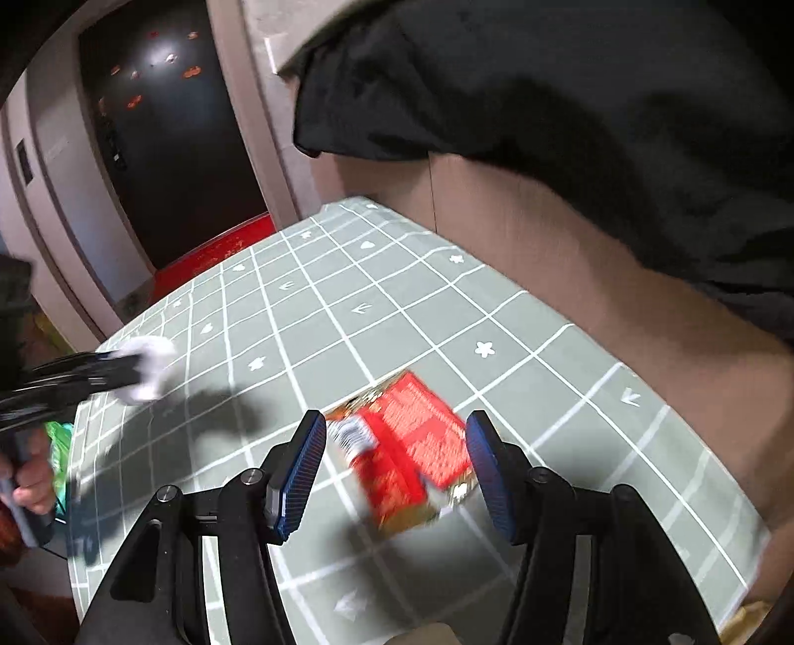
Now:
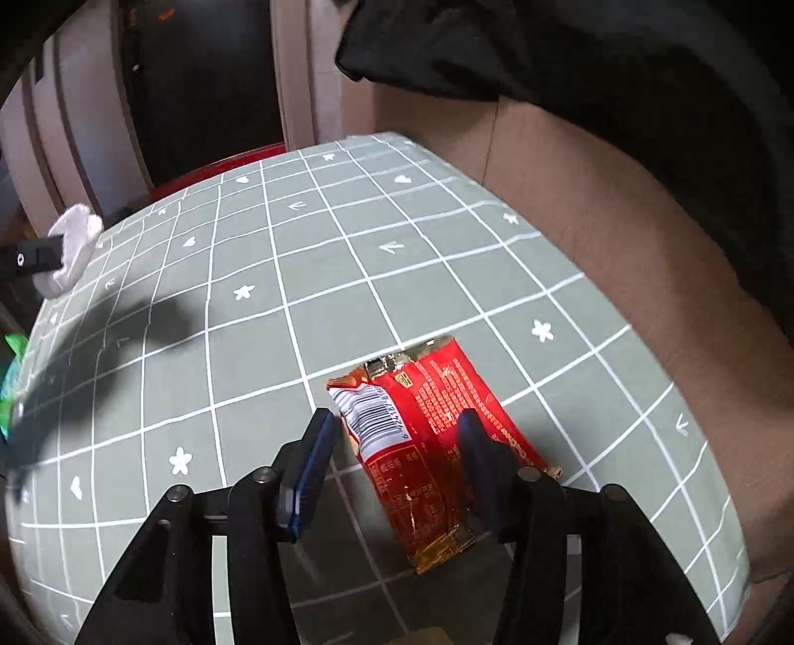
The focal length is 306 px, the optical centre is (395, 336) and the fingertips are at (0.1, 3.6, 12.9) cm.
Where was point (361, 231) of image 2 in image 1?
[337, 300]
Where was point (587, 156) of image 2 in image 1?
[503, 189]
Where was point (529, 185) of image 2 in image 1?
[469, 224]
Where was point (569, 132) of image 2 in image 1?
[485, 171]
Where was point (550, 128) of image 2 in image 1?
[471, 171]
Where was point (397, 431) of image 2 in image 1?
[370, 442]
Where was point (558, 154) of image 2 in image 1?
[481, 193]
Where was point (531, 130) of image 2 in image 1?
[458, 176]
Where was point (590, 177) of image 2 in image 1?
[510, 207]
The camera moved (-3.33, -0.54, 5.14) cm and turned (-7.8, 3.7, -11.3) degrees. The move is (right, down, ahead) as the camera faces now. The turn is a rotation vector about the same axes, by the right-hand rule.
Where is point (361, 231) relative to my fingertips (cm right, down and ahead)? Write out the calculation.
Same point in image 1: (337, 300)
Lens distortion: small
Corrected for the turn = (337, 300) rotated by (7.8, -3.7, 11.3) degrees = (327, 243)
Parallax in x = 327 - 361 = -34 px
Pixels from centre = 327 - 395 = -68 px
Depth = (focal length × move right - pixels from centre × move ahead) / parallax = (306 × (-3.33) - (-68) × 5.14) / (-34) = (-1018.98 - (-349.52)) / (-34) = -669.46 / (-34) = 19.7 cm
Right of the camera ≈ -2.3 cm
Down from the camera ≈ -7.1 cm
From the fingertips = (right, down, depth) - fingertips = (-2.3, -7.1, 19.7) - (0.1, 3.6, 12.9) = (-2.4, -10.7, 6.8) cm
Would the fingertips close on that exact spot? no
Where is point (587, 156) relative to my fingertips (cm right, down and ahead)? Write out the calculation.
Same point in image 1: (503, 189)
Lens distortion: too large to triangulate
Estimated depth ≈ 14.5 cm
Right of the camera ≈ 12.7 cm
Down from the camera ≈ -11.9 cm
From the fingertips = (right, down, depth) - fingertips = (12.7, -11.9, 14.5) - (0.1, 3.6, 12.9) = (12.6, -15.5, 1.6) cm
Would the fingertips close on that exact spot? no
